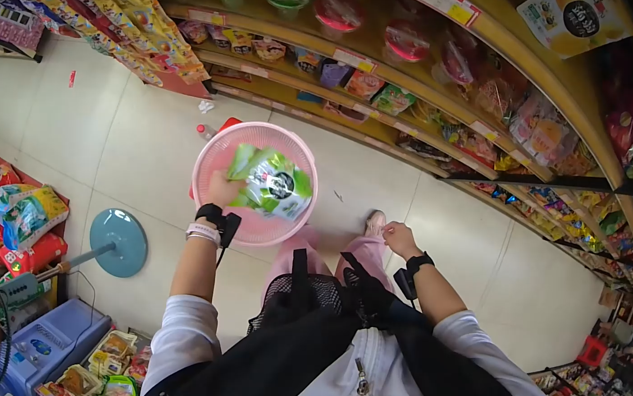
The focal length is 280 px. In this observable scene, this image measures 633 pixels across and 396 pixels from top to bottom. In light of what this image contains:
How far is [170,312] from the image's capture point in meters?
0.312

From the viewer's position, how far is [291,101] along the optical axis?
107.3 cm

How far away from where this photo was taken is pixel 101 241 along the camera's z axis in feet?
3.638

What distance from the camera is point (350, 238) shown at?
1260 millimetres

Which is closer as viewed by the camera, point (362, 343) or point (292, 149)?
point (362, 343)

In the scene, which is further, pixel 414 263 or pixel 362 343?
pixel 414 263

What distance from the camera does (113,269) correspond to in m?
1.114

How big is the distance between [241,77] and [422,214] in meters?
1.040

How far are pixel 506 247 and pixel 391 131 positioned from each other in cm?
113.9

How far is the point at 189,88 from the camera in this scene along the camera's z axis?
1.100 meters

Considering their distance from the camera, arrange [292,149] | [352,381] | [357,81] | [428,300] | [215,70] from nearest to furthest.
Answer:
1. [352,381]
2. [428,300]
3. [357,81]
4. [292,149]
5. [215,70]

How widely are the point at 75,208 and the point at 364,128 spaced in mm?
1513

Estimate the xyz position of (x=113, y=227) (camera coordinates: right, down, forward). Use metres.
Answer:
(-1.049, 0.166, 1.161)

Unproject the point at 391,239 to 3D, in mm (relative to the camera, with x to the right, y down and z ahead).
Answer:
(166, 89, 588)

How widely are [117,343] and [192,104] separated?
1.091 meters

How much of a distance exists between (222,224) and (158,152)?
90.8 cm

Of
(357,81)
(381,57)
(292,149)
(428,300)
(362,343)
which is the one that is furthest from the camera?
(292,149)

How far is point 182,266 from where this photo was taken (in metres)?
0.379

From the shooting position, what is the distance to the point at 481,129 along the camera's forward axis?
0.575 m

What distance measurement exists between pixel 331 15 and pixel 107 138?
1276 millimetres

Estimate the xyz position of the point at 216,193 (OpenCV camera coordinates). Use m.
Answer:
(-0.188, -0.009, 0.499)

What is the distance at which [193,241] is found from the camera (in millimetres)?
420
